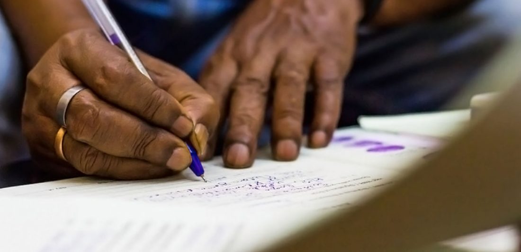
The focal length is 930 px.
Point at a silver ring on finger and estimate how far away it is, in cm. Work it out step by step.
Pixel: (66, 103)
Opposite edges: (57, 121), (76, 85)
Apparent size = sqrt((76 - 57)^2 + (121 - 85)^2) = 41 px
Actual size: about 2.1 cm
Depth = focal length * actual size / apparent size = 930 * 2.1 / 41 = 47.6 cm
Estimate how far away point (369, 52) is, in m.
0.71
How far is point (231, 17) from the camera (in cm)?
69.0
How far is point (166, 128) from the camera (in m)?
0.48
